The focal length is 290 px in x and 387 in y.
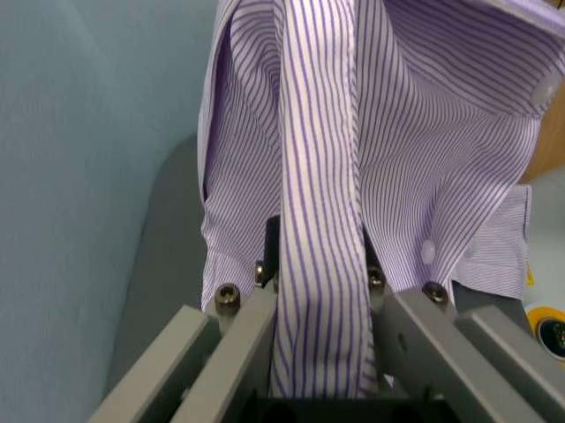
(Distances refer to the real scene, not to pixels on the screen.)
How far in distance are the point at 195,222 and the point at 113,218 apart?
14.9 centimetres

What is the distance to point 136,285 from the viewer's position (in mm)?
522

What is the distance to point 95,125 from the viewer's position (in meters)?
0.528

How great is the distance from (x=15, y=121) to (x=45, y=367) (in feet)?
0.843

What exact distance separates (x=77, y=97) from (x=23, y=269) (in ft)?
0.787

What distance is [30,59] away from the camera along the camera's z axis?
43.6cm

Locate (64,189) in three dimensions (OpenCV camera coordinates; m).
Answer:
(-0.334, -0.025, 0.451)

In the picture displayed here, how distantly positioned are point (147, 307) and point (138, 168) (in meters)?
0.244

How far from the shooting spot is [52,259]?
0.416m

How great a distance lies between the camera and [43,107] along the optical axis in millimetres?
442

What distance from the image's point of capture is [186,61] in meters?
0.572

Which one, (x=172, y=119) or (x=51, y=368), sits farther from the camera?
(x=172, y=119)

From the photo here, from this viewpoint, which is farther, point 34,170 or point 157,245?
point 157,245

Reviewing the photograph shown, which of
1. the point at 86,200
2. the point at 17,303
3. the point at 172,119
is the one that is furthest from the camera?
the point at 172,119

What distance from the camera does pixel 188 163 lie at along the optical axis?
2.062ft

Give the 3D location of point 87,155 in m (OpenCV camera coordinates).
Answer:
(-0.332, -0.073, 0.503)

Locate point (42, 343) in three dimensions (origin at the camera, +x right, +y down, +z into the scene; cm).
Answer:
(-31.6, 13.3, 38.6)

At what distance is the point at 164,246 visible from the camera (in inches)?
21.25

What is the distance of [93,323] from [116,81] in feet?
1.151

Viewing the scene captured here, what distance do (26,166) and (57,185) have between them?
43 millimetres

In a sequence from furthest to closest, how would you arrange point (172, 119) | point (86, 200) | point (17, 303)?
point (172, 119) → point (86, 200) → point (17, 303)

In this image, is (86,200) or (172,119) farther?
(172,119)

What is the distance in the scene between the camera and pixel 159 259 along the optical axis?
0.530 meters
